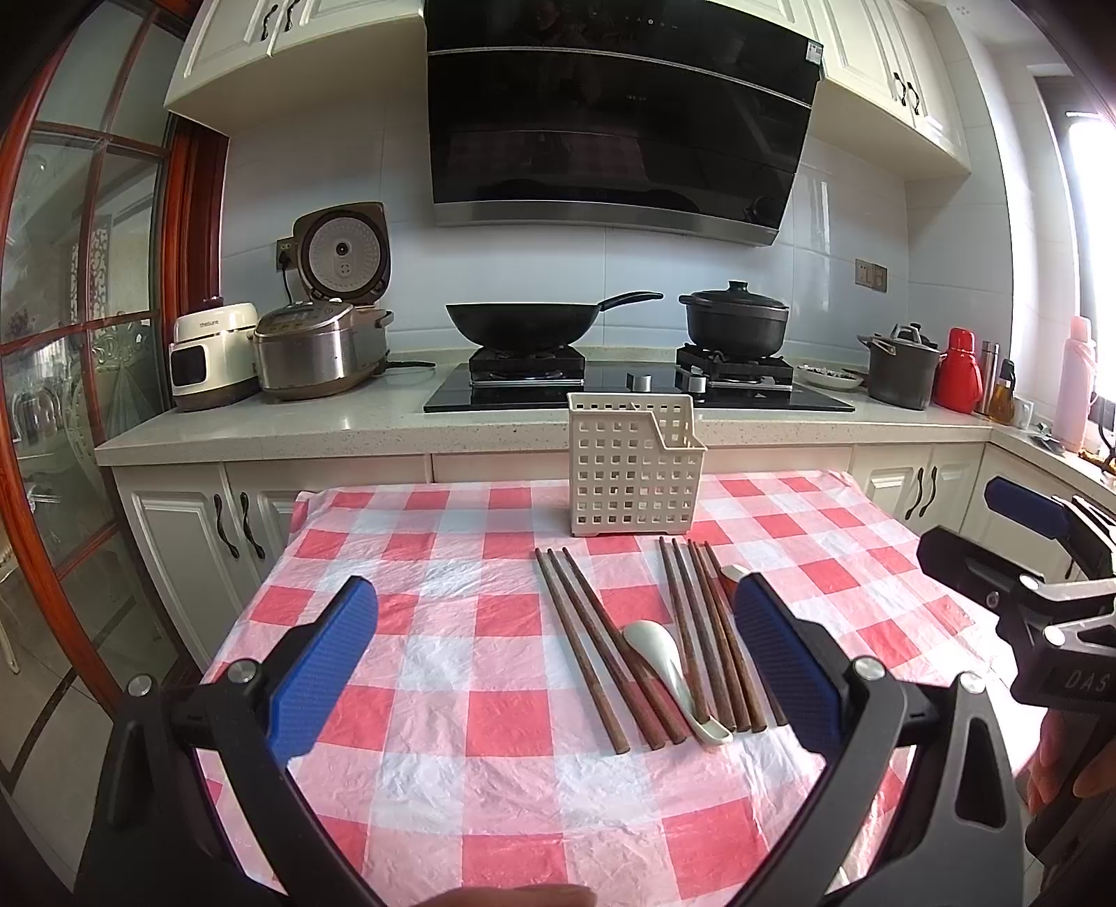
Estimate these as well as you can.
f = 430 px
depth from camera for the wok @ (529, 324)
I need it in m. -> 0.730 m.
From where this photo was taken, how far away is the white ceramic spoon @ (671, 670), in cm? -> 28.3 cm.
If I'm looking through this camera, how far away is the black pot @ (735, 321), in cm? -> 77.8 cm.
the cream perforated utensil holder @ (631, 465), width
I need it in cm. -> 14.7 cm.
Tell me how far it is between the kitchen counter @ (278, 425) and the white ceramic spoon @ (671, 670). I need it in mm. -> 652 mm.
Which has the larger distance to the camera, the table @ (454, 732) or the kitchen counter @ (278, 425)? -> The kitchen counter.
